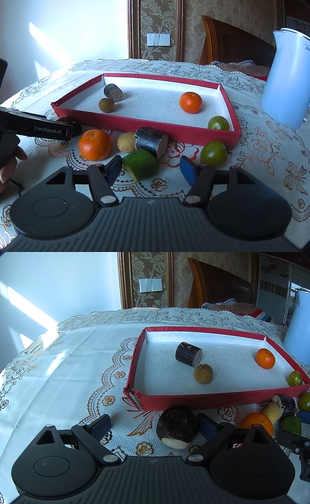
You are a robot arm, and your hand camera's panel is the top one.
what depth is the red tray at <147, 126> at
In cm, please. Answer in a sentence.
From the lens, the red tray at <147, 126> is about 19 cm away.
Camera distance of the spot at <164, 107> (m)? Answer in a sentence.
The depth of the spot at <164, 107> is 0.28 m.
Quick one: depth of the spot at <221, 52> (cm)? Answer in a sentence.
Relative to the camera, the spot at <221, 52> sits at a depth of 103 cm.
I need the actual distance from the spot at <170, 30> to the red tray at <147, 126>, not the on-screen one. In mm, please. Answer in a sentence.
The straight-line distance between the spot at <170, 30> and the red tray at <147, 126> is 965 mm.
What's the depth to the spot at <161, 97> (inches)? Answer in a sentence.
The spot at <161, 97> lies at roughly 13 in from the camera.
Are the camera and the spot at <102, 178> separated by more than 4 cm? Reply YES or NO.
YES.
